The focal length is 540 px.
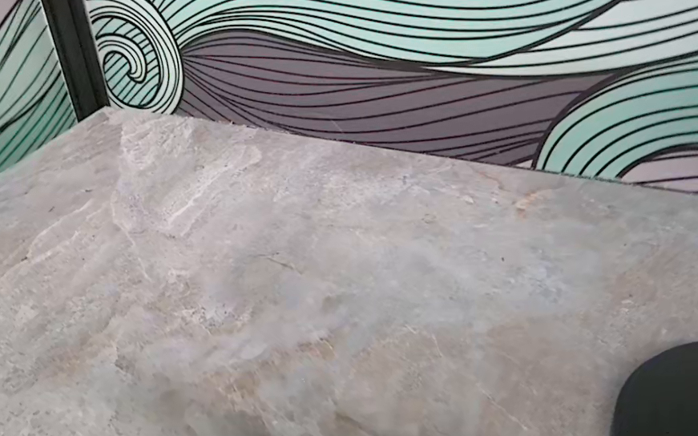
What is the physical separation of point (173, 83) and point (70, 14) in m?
0.138

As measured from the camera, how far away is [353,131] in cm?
42.6

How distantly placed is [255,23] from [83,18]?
8.26 inches

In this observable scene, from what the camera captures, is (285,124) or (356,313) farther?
(285,124)

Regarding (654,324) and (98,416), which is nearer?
(98,416)

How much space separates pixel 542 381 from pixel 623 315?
0.051 metres

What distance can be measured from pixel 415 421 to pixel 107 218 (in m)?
0.205

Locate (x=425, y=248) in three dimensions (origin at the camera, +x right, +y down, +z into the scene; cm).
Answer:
(3.5, 1.2, 29.8)

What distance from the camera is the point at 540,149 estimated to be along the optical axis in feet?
1.268

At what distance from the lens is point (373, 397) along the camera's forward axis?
0.240 meters

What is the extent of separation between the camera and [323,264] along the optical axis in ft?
0.954

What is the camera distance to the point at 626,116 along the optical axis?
0.373m

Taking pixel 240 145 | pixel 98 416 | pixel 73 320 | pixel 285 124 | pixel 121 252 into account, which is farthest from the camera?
pixel 285 124

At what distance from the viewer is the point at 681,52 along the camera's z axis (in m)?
0.353

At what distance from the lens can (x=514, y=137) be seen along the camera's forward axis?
0.387m

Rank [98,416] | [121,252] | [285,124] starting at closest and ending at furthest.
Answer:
[98,416] → [121,252] → [285,124]

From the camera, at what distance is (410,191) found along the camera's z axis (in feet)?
1.067

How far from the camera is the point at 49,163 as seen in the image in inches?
13.26

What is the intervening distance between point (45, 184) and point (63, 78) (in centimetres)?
23.1

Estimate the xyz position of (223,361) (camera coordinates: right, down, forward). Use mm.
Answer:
(-58, 58, 251)

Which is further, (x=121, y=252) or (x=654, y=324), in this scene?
(x=121, y=252)

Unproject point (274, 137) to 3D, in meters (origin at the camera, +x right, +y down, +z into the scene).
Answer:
(-0.050, -0.051, 0.353)

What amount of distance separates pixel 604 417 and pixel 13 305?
0.883 feet
